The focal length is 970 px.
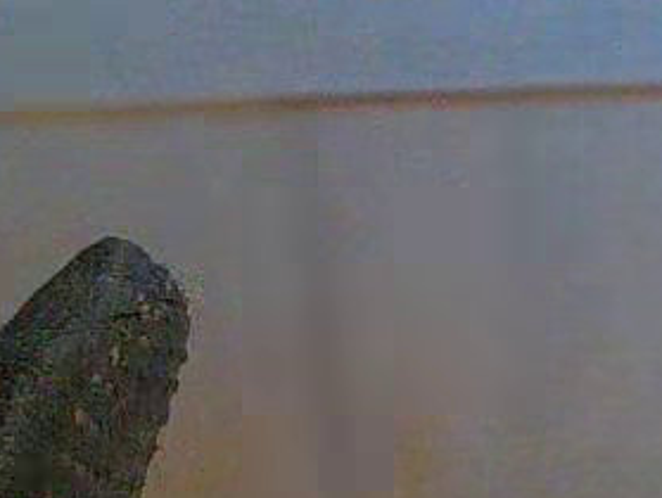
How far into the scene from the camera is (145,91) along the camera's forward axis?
290 millimetres

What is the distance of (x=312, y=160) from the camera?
302 millimetres

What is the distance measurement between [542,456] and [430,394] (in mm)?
53

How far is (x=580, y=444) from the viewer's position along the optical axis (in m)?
0.36

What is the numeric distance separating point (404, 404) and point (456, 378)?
2.4 cm

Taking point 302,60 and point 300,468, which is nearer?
point 302,60

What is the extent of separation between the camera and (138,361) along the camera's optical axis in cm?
9.3

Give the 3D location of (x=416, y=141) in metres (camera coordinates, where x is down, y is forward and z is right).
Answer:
(-0.033, 0.293, 0.026)

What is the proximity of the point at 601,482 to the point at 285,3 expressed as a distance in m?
0.23

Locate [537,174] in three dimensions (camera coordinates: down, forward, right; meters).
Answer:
(-0.023, 0.296, 0.064)

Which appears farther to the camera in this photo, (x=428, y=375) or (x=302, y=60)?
(x=428, y=375)

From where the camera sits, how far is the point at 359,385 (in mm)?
359

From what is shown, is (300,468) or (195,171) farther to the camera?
(300,468)

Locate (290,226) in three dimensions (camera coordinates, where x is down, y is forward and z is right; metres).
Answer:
(-0.007, 0.319, -0.013)

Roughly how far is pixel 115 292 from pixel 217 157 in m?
0.22

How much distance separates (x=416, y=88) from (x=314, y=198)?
53 millimetres

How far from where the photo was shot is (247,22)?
10.86 inches

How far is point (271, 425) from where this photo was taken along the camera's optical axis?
376 mm

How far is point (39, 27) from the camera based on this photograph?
0.28m

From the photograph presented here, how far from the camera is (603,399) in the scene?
1.146 ft

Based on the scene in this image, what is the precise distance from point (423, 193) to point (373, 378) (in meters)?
0.08
